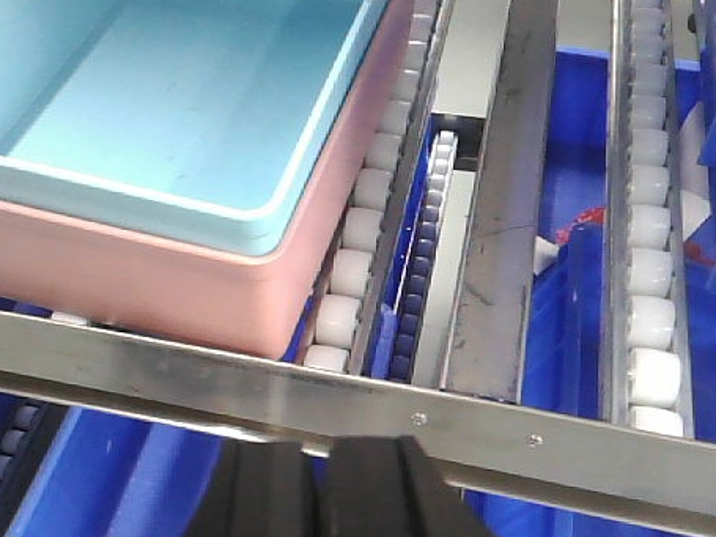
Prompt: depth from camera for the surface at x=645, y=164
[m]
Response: 0.531 meters

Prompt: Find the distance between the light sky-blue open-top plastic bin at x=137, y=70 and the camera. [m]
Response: 0.538 meters

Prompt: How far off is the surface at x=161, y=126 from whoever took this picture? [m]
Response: 0.504 meters

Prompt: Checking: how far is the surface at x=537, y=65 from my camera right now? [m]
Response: 0.549 meters

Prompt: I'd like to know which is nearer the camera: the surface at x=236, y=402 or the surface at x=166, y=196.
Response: the surface at x=166, y=196

